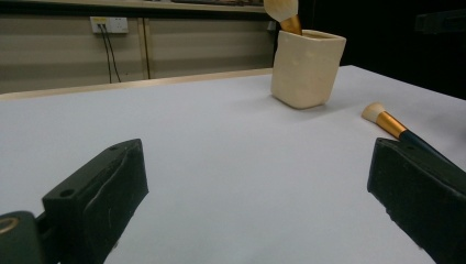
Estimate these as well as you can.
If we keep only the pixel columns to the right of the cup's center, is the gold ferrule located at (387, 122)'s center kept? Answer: yes
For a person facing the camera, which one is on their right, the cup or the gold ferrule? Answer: the cup
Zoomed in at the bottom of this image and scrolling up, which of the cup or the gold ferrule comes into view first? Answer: the gold ferrule
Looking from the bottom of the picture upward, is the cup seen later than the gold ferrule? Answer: yes
